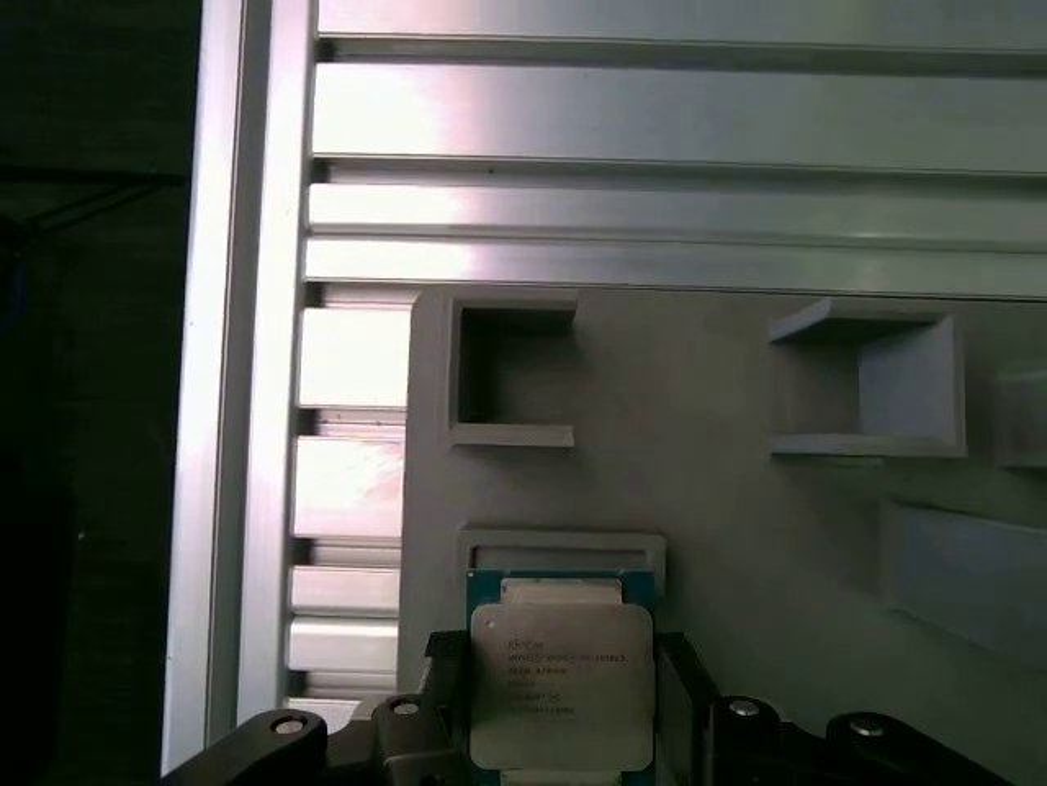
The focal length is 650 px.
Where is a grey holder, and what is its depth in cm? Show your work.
Position in the image: (867, 375)
Edge pixels: (776, 377), (962, 377)
Size in pixels = 962 − 776 = 186 px
Physical size ≈ 5.0 cm
Depth = focal length × physical size / size in pixels = 650 × 5.0 / 186 = 17.5 cm
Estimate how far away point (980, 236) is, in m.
0.20
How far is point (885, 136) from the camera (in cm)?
20.3
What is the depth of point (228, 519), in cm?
20.1
